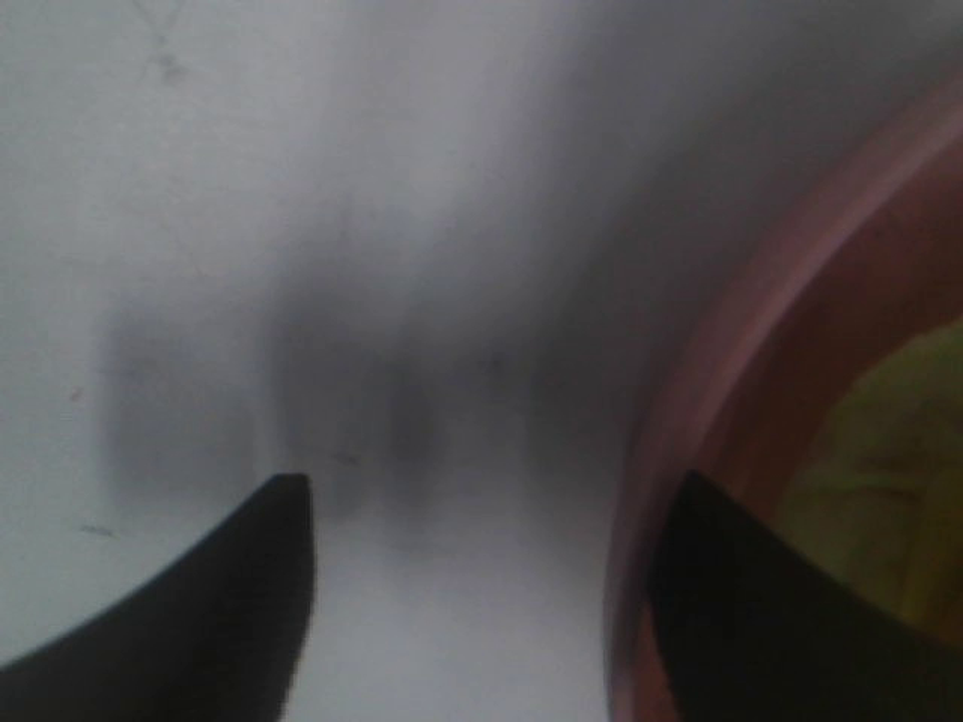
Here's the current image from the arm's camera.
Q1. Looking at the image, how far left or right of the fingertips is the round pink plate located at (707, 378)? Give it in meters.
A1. Right: 0.037 m

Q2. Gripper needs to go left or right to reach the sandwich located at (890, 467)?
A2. Right

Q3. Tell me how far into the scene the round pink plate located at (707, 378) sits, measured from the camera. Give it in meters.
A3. About 0.121 m

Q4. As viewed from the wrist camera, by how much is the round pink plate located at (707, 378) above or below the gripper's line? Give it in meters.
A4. Up: 0.022 m

